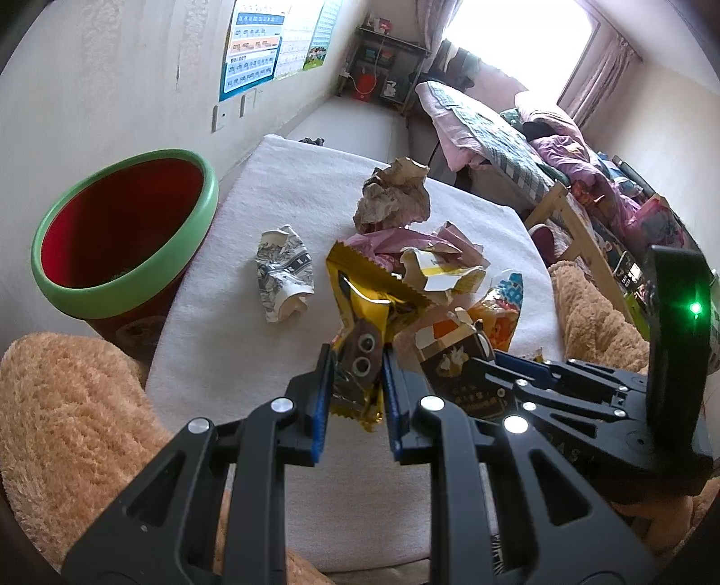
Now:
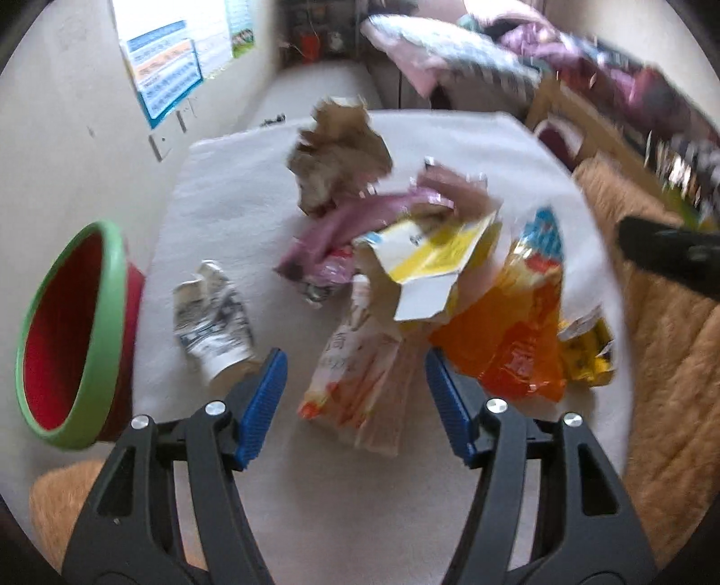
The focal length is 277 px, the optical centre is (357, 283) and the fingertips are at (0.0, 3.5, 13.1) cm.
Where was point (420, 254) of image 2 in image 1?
[436, 269]
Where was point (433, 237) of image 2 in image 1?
[442, 266]
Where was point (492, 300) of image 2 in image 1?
[469, 315]
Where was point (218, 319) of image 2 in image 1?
[290, 265]
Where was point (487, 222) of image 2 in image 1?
[477, 267]
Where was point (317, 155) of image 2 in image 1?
[384, 190]
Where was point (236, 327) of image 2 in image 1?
[304, 274]
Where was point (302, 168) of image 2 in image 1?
[372, 194]
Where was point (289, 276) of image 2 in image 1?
[341, 260]
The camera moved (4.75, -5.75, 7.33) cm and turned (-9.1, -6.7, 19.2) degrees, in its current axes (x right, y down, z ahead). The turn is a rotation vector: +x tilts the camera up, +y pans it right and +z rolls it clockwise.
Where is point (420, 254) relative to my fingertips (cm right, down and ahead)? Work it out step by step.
In image 1: (436, 269)
Lens distortion: small
Corrected for the turn = (436, 269) rotated by (9.1, 6.7, -19.2) degrees = (457, 190)
Disparity in y = 190 − 254 = -64 px
Pixels from centre = 190 − 283 = -93 px
Depth = (focal length × move down − pixels from centre × move ahead) ÷ disparity = (277 × (-5.75) − (-93) × 7.33) ÷ (-64) = (-1592.75 − (-681.69)) ÷ (-64) = -911.06 ÷ (-64) = 14.2 cm
Right of the camera = (x − centre x) × depth ÷ focal length = (420 − 357) × 14.2 ÷ 277 = 3.2 cm
Down from the camera = (y − centre y) × depth ÷ focal length = (254 − 283) × 14.2 ÷ 277 = -1.5 cm
Offset = (right, down, depth) − fingertips = (3.2, -1.5, 14.2) − (0.0, 3.5, 13.1) = (3.2, -5.0, 1.1) cm
Between the fingers? no
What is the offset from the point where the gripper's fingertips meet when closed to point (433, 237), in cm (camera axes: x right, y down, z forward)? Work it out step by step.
In image 1: (442, 266)
Lens distortion: small
Corrected for the turn = (442, 266) rotated by (9.1, 6.7, -19.2) degrees = (463, 185)
Disparity in y = 185 − 237 = -52 px
Pixels from centre = 185 − 283 = -98 px
Depth = (focal length × move down − pixels from centre × move ahead) ÷ disparity = (277 × (-5.75) − (-98) × 7.33) ÷ (-52) = (-1592.75 − (-718.34)) ÷ (-52) = -874.41 ÷ (-52) = 16.8 cm
Right of the camera = (x − centre x) × depth ÷ focal length = (433 − 357) × 16.8 ÷ 277 = 4.6 cm
Down from the camera = (y − centre y) × depth ÷ focal length = (237 − 283) × 16.8 ÷ 277 = -2.8 cm
Offset = (right, down, depth) − fingertips = (4.6, -2.8, 16.8) − (0.0, 3.5, 13.1) = (4.6, -6.3, 3.7) cm
Between the fingers? no
